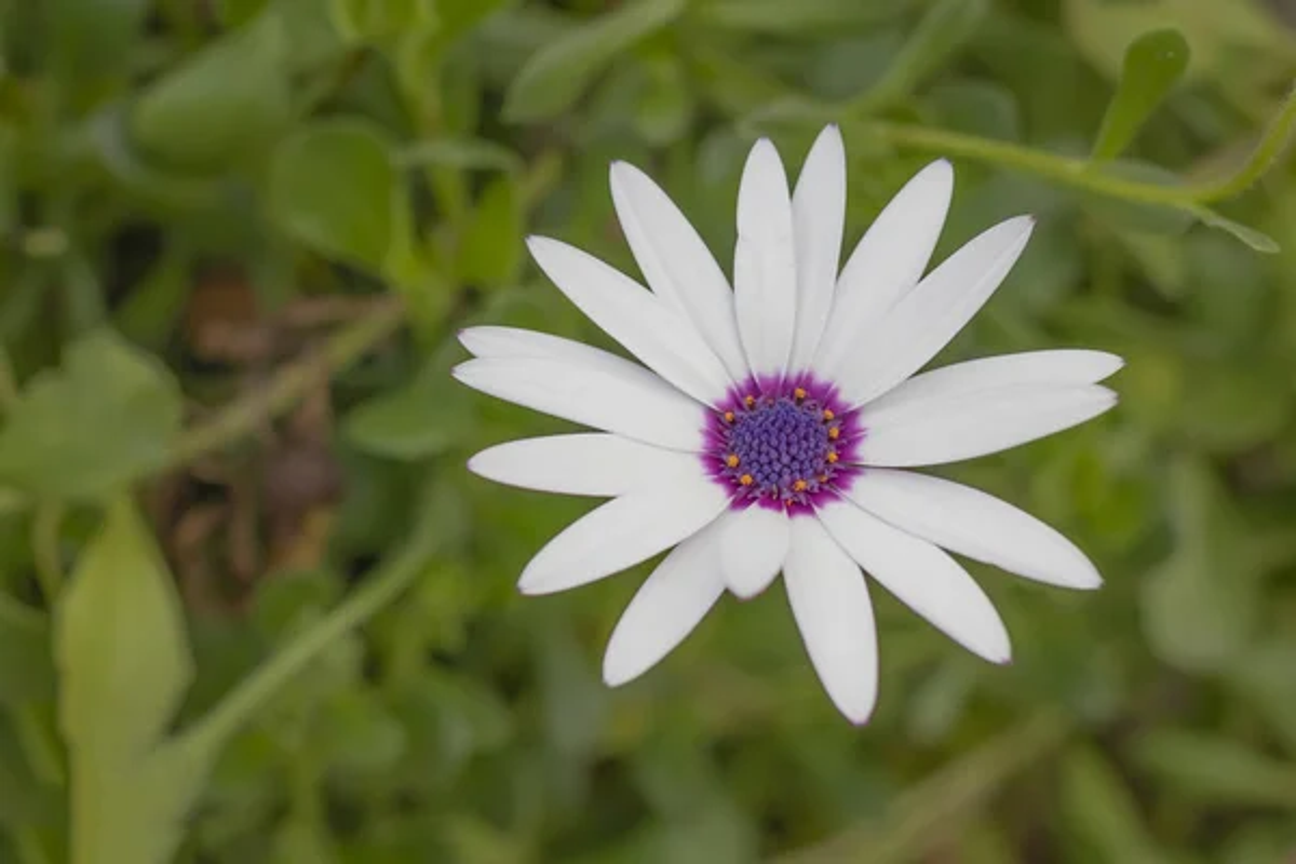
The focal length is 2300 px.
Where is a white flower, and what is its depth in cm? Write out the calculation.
Pixel: (785, 420)
Opposite edges: (461, 374), (1109, 407)
Size in pixels = √((1109 − 461)² + (407 − 374)²) = 649 px
Physical size ≈ 5.9 cm
Depth = focal length × physical size / size in pixels = 2300 × 5.9 / 649 = 20.9 cm
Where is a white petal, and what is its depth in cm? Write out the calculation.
Pixel: (1005, 374)
Opposite edges: (869, 402), (1124, 361)
Size in pixels = √((1124 − 869)² + (402 − 361)²) = 258 px
Physical size ≈ 2.3 cm
Depth = focal length × physical size / size in pixels = 2300 × 2.3 / 258 = 20.5 cm
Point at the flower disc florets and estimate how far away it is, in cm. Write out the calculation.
Pixel: (783, 443)
Opposite edges: (707, 448), (860, 437)
Size in pixels = √((860 − 707)² + (448 − 437)²) = 153 px
Physical size ≈ 1.5 cm
Depth = focal length × physical size / size in pixels = 2300 × 1.5 / 153 = 22.5 cm
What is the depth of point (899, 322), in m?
0.211
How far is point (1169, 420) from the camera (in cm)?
31.3
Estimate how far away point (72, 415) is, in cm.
25.3
